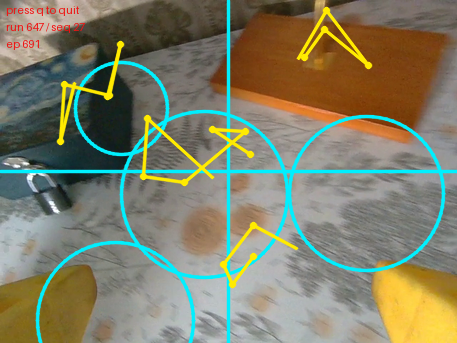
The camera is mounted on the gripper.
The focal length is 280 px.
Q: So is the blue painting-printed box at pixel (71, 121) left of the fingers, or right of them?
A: Left
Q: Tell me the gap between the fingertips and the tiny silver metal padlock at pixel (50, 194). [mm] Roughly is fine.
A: ~276 millimetres
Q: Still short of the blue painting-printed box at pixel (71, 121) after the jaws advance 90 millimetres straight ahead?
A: Yes
